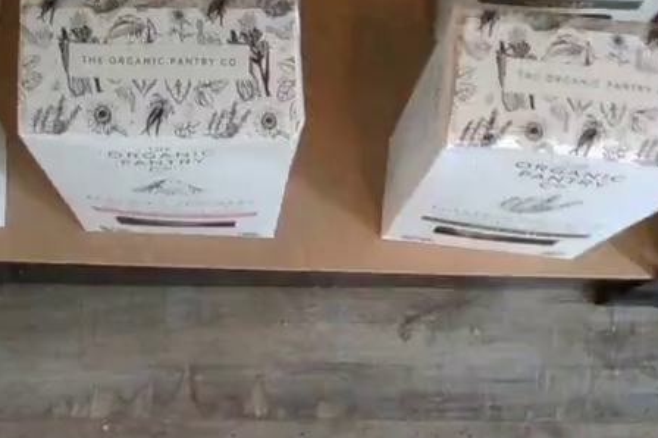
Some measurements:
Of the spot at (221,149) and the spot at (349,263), the spot at (221,149) is higher.
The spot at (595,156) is 255 mm above the floor.
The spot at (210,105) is 255 mm above the floor.
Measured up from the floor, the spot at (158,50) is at 257 mm.
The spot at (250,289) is 0 mm above the floor.
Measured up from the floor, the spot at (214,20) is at 259 mm.
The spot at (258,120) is 254 mm above the floor.
